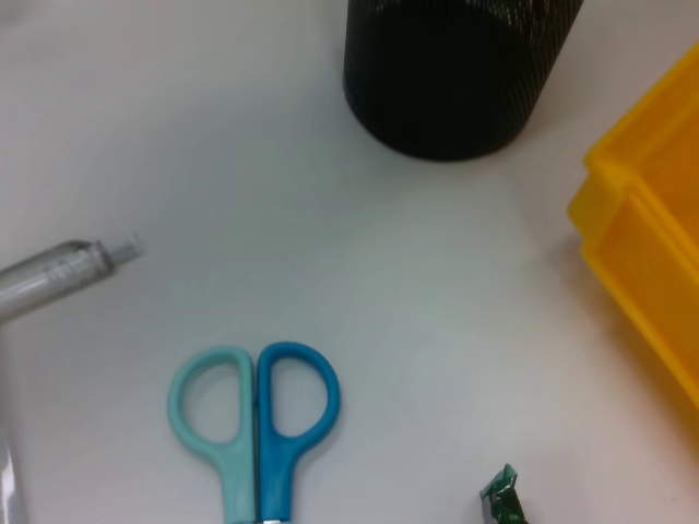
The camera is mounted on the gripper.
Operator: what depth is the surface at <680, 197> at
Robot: 9 in.
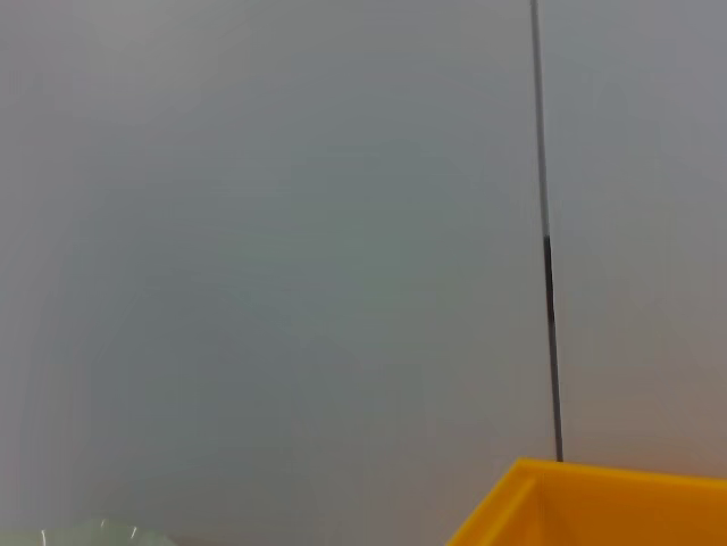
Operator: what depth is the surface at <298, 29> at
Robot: 14 in.
